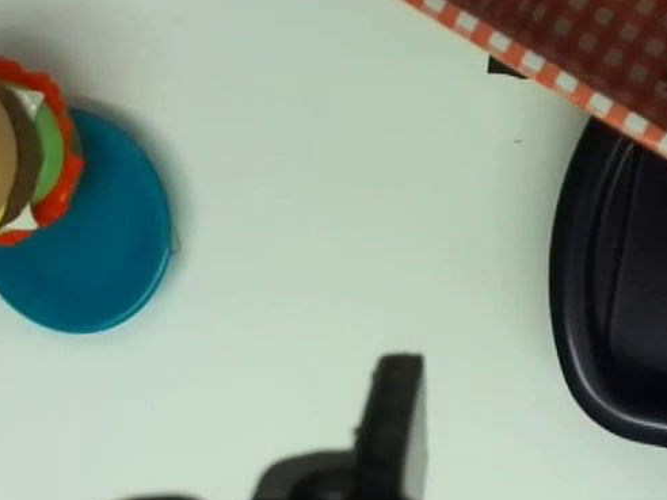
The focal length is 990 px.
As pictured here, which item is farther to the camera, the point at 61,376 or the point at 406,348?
the point at 61,376

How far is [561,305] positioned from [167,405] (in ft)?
0.638

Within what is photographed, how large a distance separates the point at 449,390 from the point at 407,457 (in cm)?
29.7

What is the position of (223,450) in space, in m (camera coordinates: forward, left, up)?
(0.463, 0.048, -0.091)

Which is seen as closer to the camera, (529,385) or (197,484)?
(529,385)

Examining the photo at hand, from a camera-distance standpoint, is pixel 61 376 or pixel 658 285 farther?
pixel 61 376

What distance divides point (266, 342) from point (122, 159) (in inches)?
3.91

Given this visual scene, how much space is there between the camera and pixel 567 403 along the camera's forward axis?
1.327 feet

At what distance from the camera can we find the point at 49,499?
0.500 metres

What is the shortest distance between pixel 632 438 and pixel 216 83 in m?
0.226

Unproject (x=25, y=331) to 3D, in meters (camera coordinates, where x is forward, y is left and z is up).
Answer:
(0.488, 0.139, -0.038)

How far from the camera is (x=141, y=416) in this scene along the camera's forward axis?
474mm

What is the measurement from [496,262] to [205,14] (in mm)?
160

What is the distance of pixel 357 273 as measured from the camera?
16.78 inches

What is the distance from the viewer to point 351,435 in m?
0.441

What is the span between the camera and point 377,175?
416 mm

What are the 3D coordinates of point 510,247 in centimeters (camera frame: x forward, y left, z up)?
(40.2, -7.3, 0.1)

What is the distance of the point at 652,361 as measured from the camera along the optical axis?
38.6cm

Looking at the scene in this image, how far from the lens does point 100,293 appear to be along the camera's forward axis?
46.0cm

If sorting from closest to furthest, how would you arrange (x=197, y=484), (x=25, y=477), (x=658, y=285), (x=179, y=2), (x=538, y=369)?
(x=658, y=285), (x=538, y=369), (x=179, y=2), (x=197, y=484), (x=25, y=477)

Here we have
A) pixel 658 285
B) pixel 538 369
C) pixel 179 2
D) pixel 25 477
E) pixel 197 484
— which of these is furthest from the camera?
pixel 25 477

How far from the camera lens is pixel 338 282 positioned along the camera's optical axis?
430 mm

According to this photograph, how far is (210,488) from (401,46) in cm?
21.9
